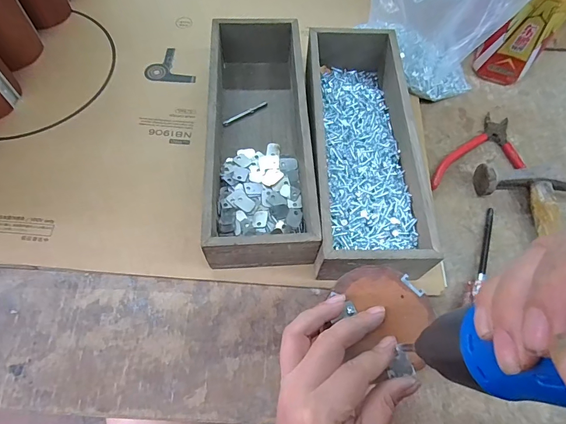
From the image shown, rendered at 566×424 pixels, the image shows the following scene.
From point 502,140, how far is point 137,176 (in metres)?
0.430

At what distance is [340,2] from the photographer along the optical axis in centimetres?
57.8

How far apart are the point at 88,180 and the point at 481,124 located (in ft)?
1.533

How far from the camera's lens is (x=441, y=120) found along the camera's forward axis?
0.467 metres

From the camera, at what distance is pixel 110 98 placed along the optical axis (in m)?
0.449

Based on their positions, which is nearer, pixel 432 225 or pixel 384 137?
pixel 432 225

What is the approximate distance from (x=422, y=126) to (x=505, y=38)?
0.474 feet

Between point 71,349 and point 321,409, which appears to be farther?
point 71,349

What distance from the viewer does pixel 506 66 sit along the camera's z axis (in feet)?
1.552

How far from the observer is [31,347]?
0.330 m

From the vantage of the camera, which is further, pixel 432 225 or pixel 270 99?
pixel 270 99

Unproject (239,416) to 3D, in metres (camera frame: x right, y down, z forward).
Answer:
(-0.036, 0.173, 0.313)

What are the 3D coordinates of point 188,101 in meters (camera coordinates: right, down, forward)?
(-0.115, -0.135, 0.452)

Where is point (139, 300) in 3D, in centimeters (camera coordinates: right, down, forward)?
(-13.8, 8.5, 35.4)

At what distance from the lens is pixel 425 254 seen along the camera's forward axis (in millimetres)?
303

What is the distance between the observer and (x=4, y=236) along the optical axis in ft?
1.172

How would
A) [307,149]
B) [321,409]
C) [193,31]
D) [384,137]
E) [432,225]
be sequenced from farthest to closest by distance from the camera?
[193,31] > [384,137] > [307,149] > [432,225] > [321,409]

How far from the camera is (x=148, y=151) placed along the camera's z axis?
1.370ft

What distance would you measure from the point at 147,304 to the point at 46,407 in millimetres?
111

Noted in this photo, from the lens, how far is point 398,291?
26.9 centimetres

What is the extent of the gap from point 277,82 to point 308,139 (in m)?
0.145

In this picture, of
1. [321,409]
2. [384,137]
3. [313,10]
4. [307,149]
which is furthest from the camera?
[313,10]

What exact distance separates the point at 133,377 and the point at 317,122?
0.290 m
